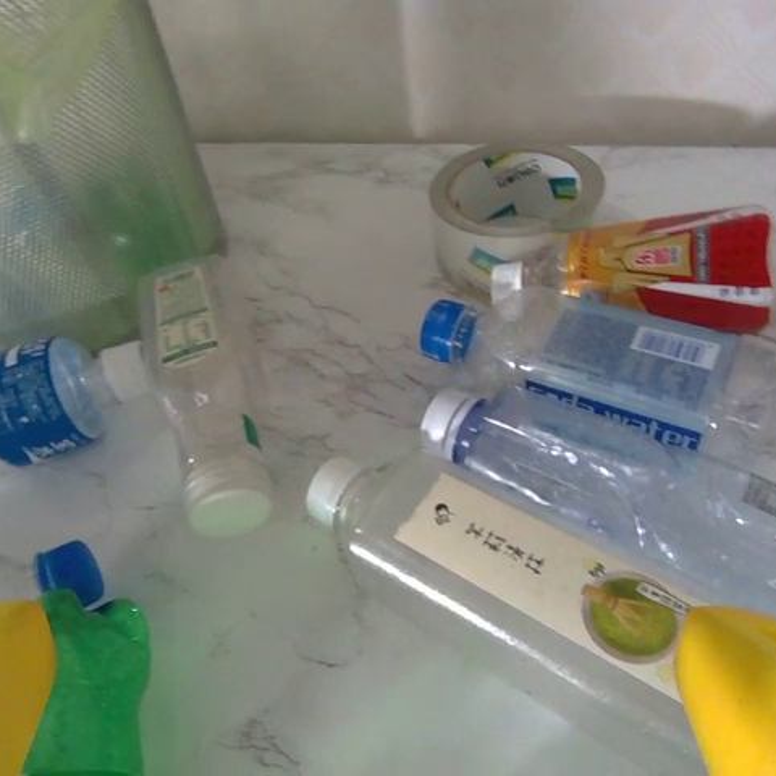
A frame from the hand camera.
Query: Relative to the gripper's current aim, how far over and up or down is the green bottle seen at [86, 679]?
Result: 102 mm left, 120 mm down
Query: How far away along the pointing direction is the green bottle seen at [86, 679] from the gripper fingertips?
Result: 95 mm
